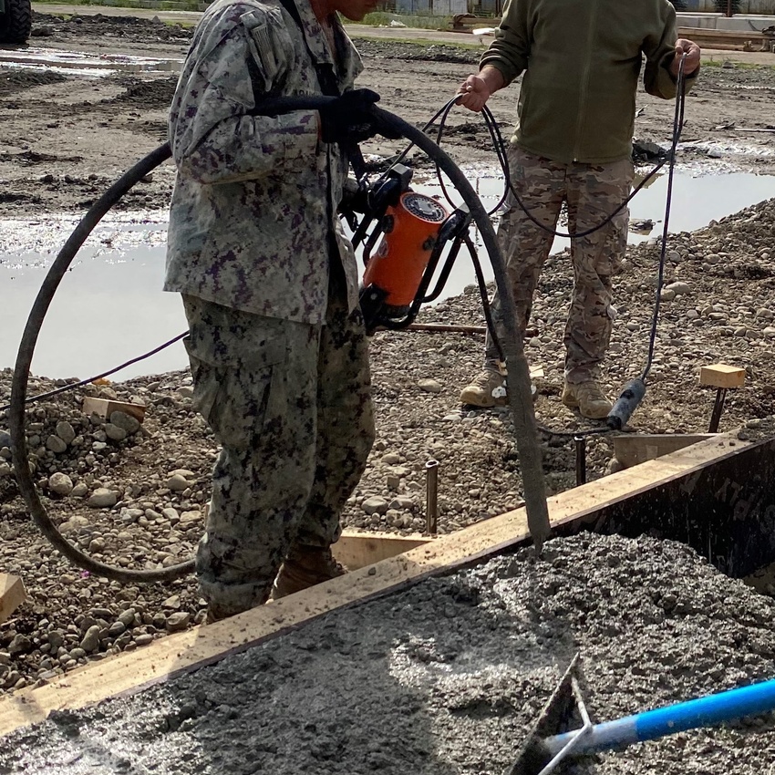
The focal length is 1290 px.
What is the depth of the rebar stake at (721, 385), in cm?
450.0
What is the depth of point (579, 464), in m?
4.059
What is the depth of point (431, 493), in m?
3.822
